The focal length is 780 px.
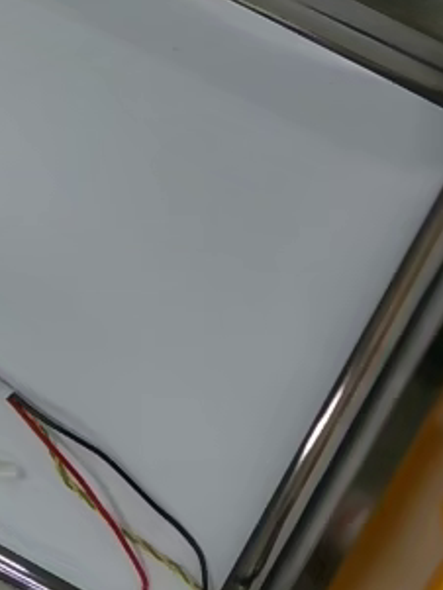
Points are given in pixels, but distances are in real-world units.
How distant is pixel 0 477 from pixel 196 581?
0.081m

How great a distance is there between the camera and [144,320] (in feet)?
0.850

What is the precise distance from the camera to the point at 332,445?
246 millimetres

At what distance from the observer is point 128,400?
0.874 feet

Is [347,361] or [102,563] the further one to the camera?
[102,563]

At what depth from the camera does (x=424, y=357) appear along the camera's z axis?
210 millimetres

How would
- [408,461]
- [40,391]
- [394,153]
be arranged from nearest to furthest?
[394,153], [408,461], [40,391]

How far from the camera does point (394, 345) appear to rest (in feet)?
0.754

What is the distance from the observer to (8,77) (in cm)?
25.4

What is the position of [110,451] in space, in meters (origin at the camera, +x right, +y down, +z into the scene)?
(-0.038, 0.055, 0.272)

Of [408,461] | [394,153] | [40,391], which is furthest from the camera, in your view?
[40,391]

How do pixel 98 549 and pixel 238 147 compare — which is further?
pixel 98 549

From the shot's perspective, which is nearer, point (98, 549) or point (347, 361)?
point (347, 361)

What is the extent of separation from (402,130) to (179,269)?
8.2 cm

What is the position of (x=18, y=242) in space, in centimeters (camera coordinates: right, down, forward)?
(-6.7, -1.7, 26.4)

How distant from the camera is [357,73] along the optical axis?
0.228m

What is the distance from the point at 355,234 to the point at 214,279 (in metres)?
0.047

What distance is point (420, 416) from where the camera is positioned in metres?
0.214

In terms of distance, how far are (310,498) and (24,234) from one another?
0.129 meters

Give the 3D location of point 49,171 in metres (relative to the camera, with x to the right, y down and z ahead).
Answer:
(-0.055, -0.040, 0.257)

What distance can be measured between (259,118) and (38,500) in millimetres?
157

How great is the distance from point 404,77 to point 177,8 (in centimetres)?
7.1

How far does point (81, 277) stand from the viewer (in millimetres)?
261
